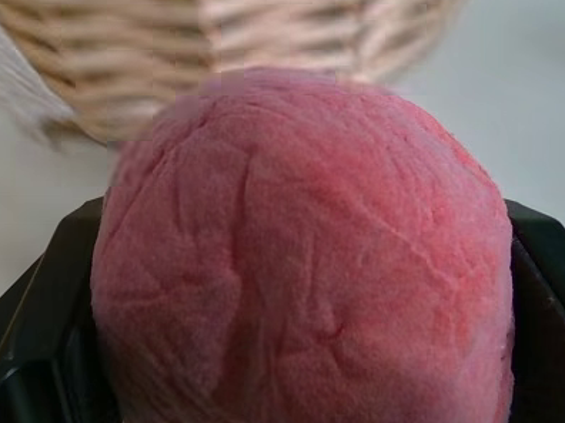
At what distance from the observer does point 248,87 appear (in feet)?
0.222

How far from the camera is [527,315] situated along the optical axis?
0.073m

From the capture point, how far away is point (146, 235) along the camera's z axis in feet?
0.209

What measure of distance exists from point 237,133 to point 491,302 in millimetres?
34

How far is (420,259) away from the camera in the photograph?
6.1 cm

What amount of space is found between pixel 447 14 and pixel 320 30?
0.058m

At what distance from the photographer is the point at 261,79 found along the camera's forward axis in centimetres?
7.0

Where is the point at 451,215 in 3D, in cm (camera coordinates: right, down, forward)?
(1.9, 0.0, 6.4)

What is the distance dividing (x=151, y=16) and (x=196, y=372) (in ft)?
0.269

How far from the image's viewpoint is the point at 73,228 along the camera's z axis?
0.079 m

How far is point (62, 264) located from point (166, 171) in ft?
0.066

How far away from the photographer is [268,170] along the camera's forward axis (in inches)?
2.40

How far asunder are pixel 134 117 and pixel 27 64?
0.029m

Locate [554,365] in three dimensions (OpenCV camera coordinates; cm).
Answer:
(3.1, 1.8, 6.9)

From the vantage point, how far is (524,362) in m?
0.074

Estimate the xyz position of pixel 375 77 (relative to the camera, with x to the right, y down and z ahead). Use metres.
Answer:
(0.026, -0.038, 0.160)

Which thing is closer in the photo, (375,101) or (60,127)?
(375,101)

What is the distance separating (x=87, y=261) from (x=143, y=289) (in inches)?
0.55

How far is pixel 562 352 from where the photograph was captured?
0.067 m

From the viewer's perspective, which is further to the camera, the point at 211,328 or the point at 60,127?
the point at 60,127

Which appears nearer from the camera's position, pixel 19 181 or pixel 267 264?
pixel 267 264
